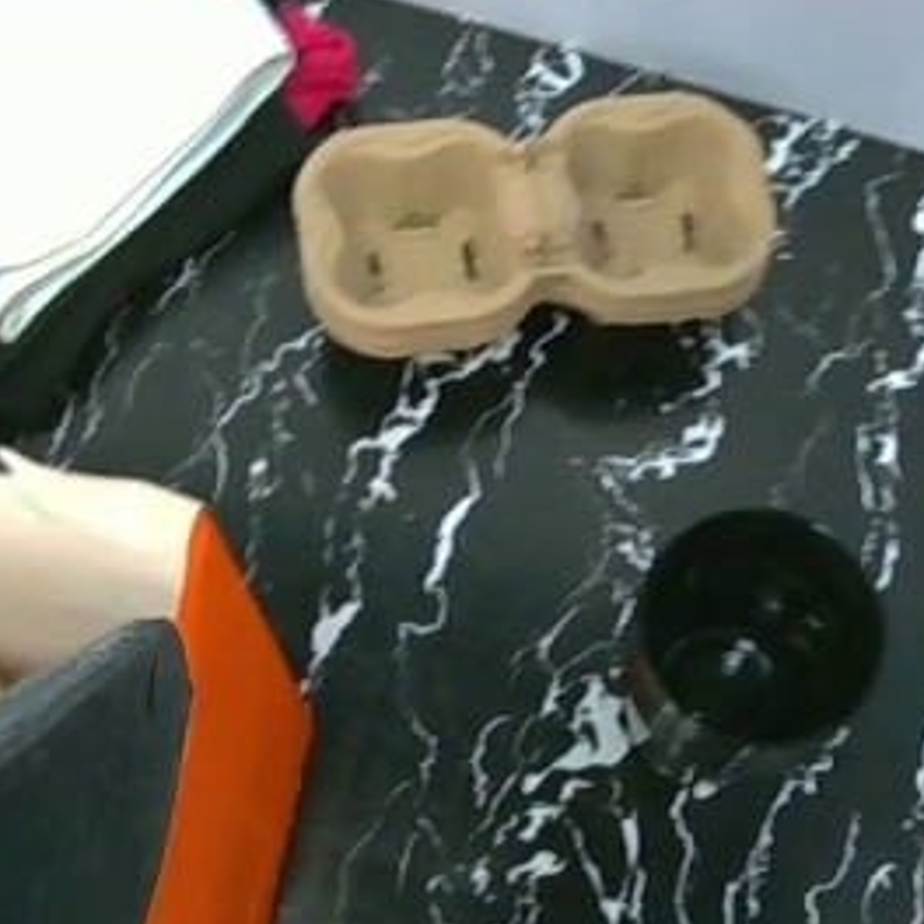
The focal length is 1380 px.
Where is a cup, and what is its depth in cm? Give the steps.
Location: (757, 631)
Edge pixels: (627, 667), (876, 594)
Apparent size = √((876 - 627)² + (667 - 594)²) = 259 px
Real size ≈ 9.6 cm
Depth = focal length × real size / apparent size = 1380 × 9.6 / 259 = 51.2 cm
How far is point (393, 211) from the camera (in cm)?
65.1
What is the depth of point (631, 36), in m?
0.73
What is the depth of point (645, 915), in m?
0.57
